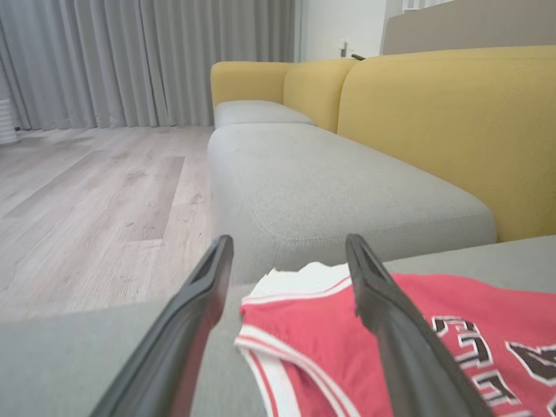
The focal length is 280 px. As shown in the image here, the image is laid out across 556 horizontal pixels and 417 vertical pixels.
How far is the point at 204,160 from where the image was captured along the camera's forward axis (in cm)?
207.9

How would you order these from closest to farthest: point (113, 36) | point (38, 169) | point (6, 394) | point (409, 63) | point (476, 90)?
point (6, 394) → point (476, 90) → point (409, 63) → point (38, 169) → point (113, 36)

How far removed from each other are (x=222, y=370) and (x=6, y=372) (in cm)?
17.6

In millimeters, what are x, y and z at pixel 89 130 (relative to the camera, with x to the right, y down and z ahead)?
(-2015, -839, 3063)

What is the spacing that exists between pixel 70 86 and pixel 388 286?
3829 millimetres

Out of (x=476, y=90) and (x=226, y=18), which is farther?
(x=226, y=18)

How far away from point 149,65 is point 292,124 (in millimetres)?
2487

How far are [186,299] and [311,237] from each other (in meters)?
0.414

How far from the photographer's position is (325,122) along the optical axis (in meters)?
1.642

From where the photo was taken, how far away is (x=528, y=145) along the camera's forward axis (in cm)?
57.4

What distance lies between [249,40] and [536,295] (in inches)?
139.13

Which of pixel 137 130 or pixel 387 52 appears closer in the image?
pixel 387 52

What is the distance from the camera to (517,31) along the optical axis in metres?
0.869

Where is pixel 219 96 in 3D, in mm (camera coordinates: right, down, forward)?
(-531, -1012, 2603)

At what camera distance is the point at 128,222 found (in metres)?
1.204

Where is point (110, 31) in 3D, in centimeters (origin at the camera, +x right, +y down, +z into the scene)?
(-166.7, -176.7, 285.8)

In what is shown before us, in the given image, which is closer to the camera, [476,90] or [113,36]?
[476,90]

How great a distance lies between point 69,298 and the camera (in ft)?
2.597

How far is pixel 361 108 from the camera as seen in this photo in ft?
4.168

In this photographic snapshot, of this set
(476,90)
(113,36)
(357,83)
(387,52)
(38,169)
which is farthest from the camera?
(113,36)

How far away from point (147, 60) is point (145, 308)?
3.430 meters

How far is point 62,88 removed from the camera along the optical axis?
115.90 inches

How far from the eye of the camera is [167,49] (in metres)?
3.026
